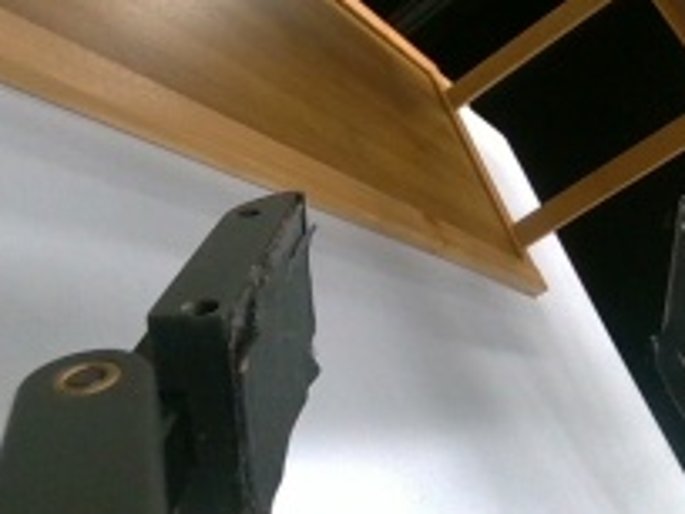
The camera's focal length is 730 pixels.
Estimate the camera's range to the surface at 344,240.
Answer:
0.329 m
How far apart, point to point, are the surface at 236,492 and the surface at 344,240?
Answer:
0.248 m
Give me the range from the camera to the surface at 629,290.
Answer:
1.347 m
Depth of the surface at 559,428 from the viewer?
Answer:
0.417 m
How much distance separates the camera from the surface at 263,132?
Answer:
0.319 m
how far the surface at 243,424 from the surface at 465,173
Answer:
0.473 m
Give me the range from the camera to the surface at 465,173.
Answer:
0.536 m
Please compute the straight-line distance between the surface at 559,428 and the surface at 263,132.
Answer:
0.244 m
